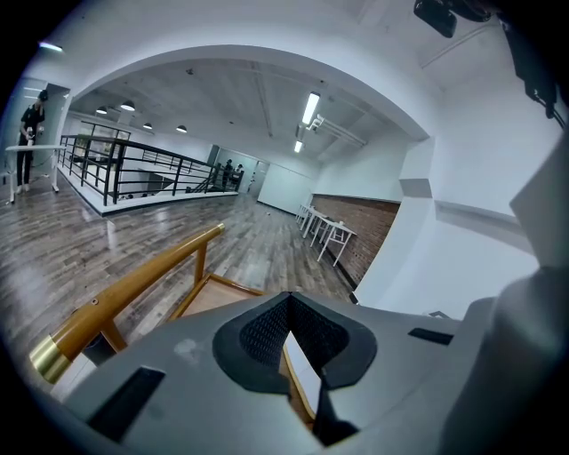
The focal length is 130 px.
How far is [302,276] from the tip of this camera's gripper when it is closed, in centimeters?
179.0

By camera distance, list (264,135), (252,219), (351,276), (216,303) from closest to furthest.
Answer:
1. (216,303)
2. (351,276)
3. (252,219)
4. (264,135)

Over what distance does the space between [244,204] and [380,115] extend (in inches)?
185.78

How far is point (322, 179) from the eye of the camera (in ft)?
17.250

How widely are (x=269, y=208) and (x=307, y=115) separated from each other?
399.1 centimetres

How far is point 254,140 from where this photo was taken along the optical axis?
16.190ft

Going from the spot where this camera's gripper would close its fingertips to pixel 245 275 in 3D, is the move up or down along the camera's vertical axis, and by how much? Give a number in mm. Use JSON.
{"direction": "down", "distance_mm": 474}

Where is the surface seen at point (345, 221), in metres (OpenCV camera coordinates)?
(1.280, -0.119, 2.850)

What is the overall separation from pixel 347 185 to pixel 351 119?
159.0 cm

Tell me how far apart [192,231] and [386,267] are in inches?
100.38

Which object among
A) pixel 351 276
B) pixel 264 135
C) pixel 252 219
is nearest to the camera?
pixel 351 276

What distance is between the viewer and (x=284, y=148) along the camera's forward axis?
5.191 meters

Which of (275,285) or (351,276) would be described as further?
(351,276)

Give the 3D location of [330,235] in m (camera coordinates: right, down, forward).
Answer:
(0.757, 0.157, 2.323)

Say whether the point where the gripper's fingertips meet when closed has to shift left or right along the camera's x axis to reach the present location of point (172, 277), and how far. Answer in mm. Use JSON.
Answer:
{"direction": "left", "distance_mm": 991}

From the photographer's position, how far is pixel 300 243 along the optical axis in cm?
308.1

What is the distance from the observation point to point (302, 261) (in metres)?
2.238

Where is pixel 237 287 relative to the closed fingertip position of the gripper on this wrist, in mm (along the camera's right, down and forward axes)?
(-141, 108, 221)

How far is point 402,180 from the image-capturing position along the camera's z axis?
1214mm

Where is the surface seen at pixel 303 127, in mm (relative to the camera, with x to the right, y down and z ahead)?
(432, -2678, 3131)

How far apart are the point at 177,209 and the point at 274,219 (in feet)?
9.376

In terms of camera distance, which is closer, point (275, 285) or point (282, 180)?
point (275, 285)

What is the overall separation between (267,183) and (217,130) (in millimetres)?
3151

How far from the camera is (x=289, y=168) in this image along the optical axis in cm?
546.2

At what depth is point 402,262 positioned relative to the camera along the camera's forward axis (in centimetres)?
109.2

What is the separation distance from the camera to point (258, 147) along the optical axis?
16.528 ft

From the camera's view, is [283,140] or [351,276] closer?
[351,276]
